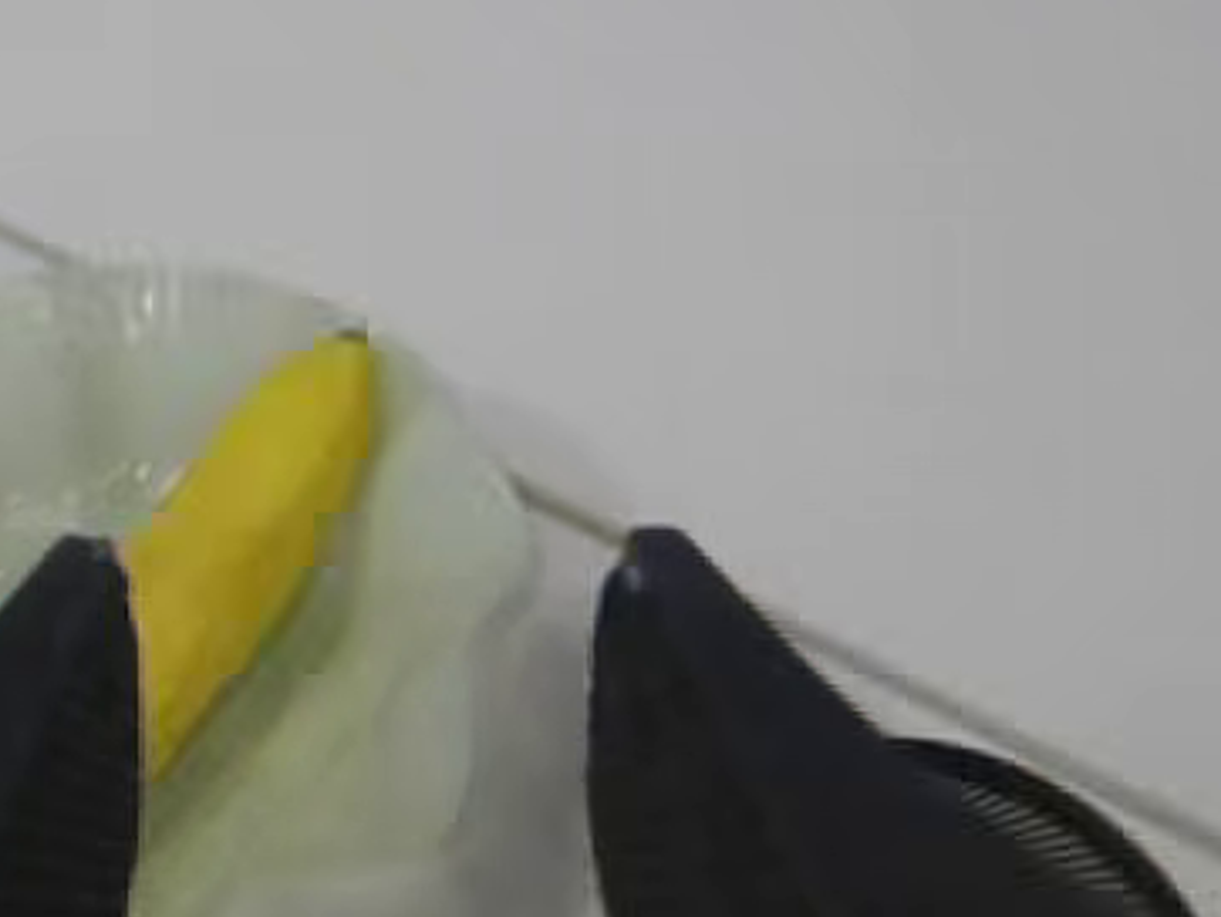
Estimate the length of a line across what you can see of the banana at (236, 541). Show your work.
Real span ≈ 4.0 cm
Edges: (175, 493), (299, 591)
Span in pixels = √((299 - 175)² + (591 - 493)²) = 158 px
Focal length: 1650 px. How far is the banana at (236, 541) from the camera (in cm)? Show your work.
Depth = focal length · real span / span in pixels = 1650 · 4.0 / 158 = 41.8 cm
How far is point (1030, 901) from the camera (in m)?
0.074
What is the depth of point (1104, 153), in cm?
55.9
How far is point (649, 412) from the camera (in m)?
0.487
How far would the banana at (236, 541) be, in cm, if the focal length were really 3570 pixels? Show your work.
Depth = focal length · real span / span in pixels = 3570 · 4.0 / 158 = 90.4 cm
